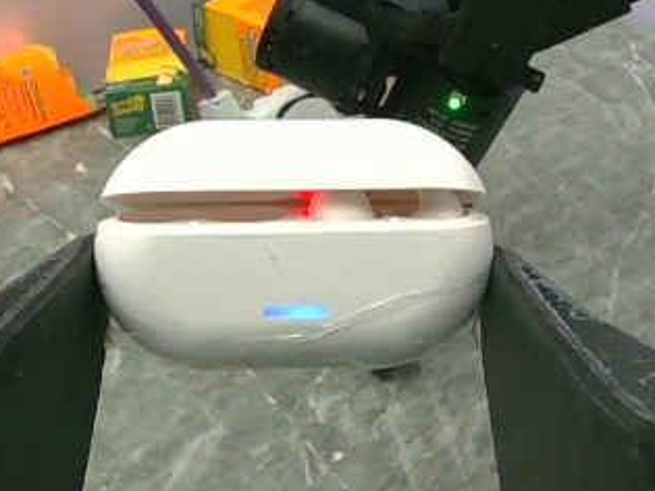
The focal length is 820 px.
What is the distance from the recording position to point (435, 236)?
0.131 meters

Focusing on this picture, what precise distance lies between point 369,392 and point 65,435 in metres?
0.386

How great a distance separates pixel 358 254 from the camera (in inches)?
5.17

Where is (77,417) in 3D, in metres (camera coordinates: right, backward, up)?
(-0.038, -0.126, -0.026)

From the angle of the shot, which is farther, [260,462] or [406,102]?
[260,462]

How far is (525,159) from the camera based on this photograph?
681mm

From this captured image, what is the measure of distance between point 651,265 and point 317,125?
494 millimetres

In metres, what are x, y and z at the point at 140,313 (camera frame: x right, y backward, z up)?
(-0.030, -0.133, -0.011)

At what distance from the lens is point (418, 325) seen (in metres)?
0.135

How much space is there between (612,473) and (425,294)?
0.057m

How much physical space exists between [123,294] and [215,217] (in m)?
0.019

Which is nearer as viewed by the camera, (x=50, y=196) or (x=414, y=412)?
(x=414, y=412)

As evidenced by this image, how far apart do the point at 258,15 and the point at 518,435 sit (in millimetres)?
676

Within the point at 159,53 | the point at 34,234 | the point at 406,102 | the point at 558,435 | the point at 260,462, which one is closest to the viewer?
the point at 558,435

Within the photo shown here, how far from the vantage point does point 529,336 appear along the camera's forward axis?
111mm

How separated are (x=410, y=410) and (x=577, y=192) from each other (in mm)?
258

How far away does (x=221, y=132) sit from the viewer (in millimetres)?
138

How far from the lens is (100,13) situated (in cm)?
77.0

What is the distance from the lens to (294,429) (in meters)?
0.477

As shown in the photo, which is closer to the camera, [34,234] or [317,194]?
[317,194]

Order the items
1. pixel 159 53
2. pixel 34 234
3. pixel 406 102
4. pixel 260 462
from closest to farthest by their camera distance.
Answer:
1. pixel 406 102
2. pixel 260 462
3. pixel 34 234
4. pixel 159 53

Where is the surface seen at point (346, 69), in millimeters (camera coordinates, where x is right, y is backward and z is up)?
(9, -365, 80)

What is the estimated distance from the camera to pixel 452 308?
135 mm
